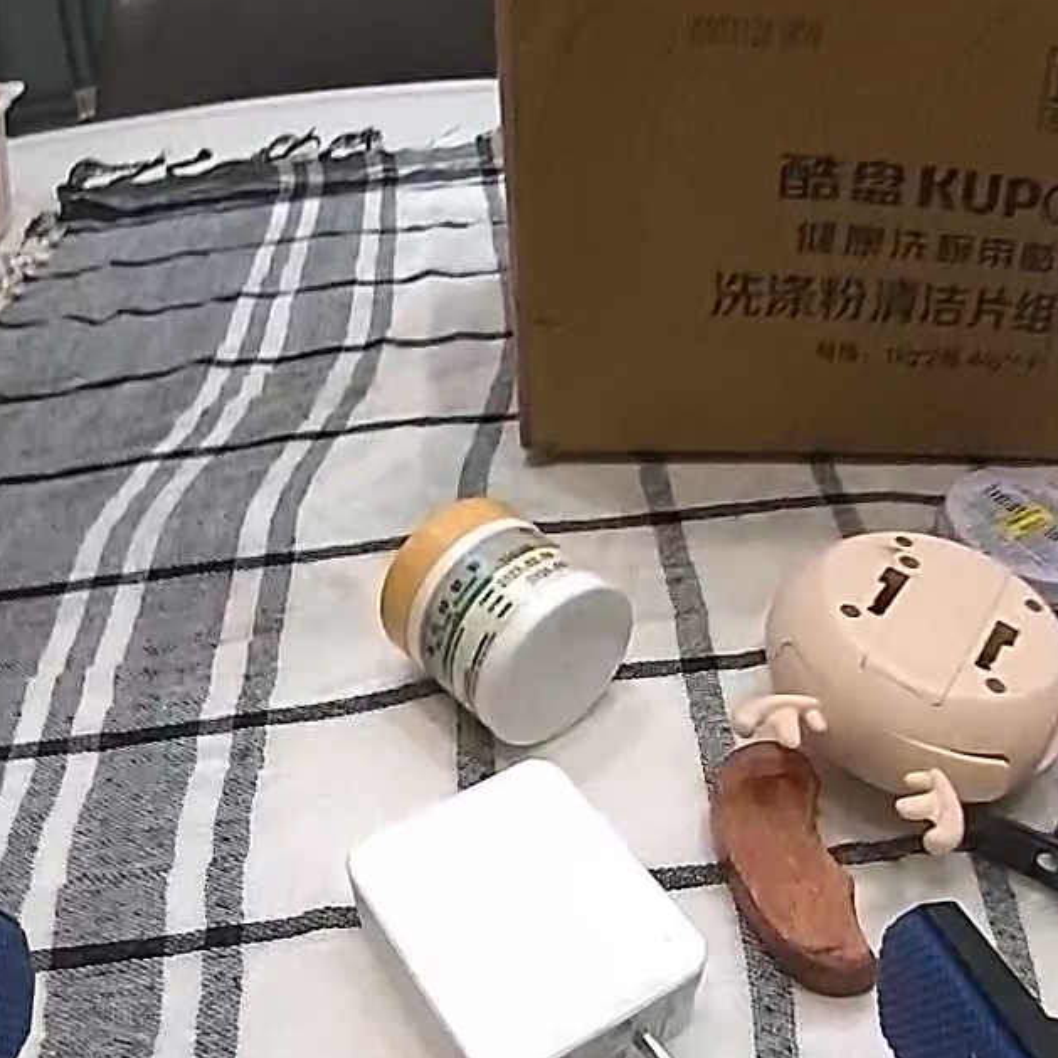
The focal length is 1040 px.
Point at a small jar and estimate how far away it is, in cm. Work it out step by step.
Position in the image: (488, 609)
Endpoints: (407, 540), (597, 696)
Size in pixels = sqrt((597 - 407)^2 + (696 - 540)^2) = 246 px
Actual size ≈ 5.2 cm
Distance = focal length * actual size / size in pixels = 1040 * 5.2 / 246 = 22.0 cm
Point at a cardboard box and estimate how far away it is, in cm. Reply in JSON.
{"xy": [835, 192], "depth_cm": 23.2}
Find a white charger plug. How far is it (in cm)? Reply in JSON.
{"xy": [517, 914], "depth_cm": 16.6}
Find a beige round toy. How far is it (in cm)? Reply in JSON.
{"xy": [919, 670], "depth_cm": 18.1}
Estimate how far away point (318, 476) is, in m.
0.300
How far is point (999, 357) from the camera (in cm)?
26.1
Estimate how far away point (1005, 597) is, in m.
0.199
